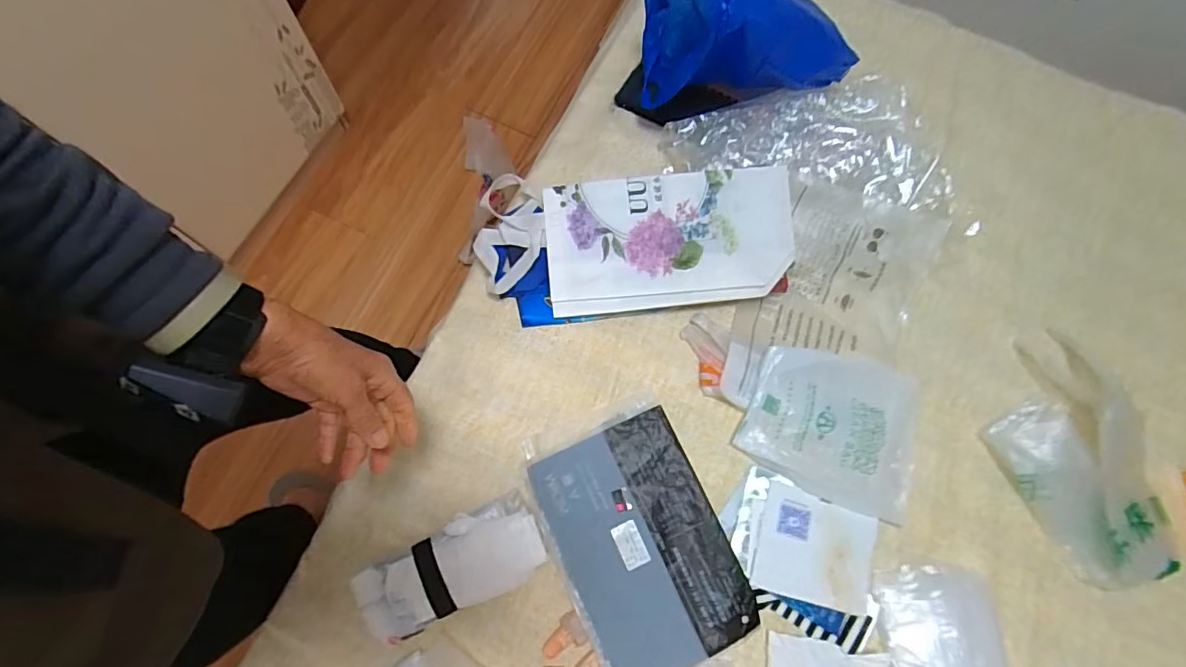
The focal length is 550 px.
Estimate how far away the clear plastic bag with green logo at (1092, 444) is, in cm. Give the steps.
Endpoints: (1014, 342), (1170, 575)
Real span ≈ 33.4 cm
Span in pixels = √((1170 - 1014)² + (575 - 342)²) = 280 px
Distance = focal length × real span / span in pixels = 550 × 33.4 / 280 = 65.6 cm
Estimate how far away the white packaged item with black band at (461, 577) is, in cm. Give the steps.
Endpoints: (359, 610), (539, 528)
Real span ≈ 21.8 cm
Span in pixels = √((539 - 359)² + (610 - 528)²) = 198 px
Distance = focal length × real span / span in pixels = 550 × 21.8 / 198 = 60.6 cm
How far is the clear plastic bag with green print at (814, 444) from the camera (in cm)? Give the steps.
Endpoints: (744, 412), (911, 470)
Real span ≈ 21.6 cm
Span in pixels = √((911 - 744)² + (470 - 412)²) = 177 px
Distance = focal length × real span / span in pixels = 550 × 21.6 / 177 = 67.1 cm
